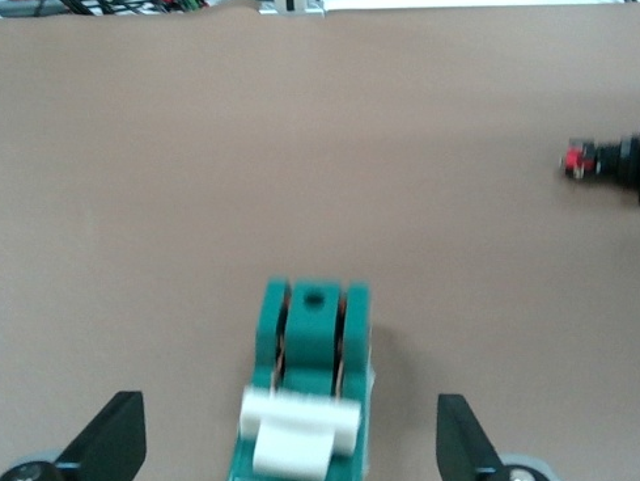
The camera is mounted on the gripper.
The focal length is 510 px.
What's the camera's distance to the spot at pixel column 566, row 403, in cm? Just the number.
21.2

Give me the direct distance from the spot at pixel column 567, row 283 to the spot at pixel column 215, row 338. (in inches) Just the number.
7.2

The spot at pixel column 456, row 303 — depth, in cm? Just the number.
25.7

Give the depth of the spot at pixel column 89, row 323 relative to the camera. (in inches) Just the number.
10.1

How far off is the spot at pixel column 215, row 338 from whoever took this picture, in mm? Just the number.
245

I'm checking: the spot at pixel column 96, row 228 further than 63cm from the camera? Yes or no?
No.

